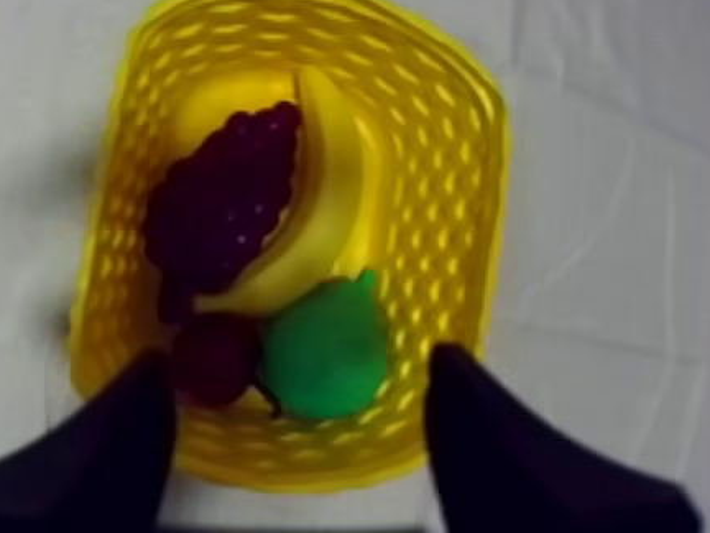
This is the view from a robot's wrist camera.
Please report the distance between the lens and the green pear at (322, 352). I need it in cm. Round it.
Looks like 30cm.
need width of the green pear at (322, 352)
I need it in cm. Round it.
I'd put it at 7cm.
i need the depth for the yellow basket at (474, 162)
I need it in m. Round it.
Somewhere near 0.31m.
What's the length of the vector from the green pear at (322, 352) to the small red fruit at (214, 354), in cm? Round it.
Roughly 5cm.
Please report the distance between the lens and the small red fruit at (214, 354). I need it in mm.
About 303mm.
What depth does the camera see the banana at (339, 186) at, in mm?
Somewhere near 344mm.
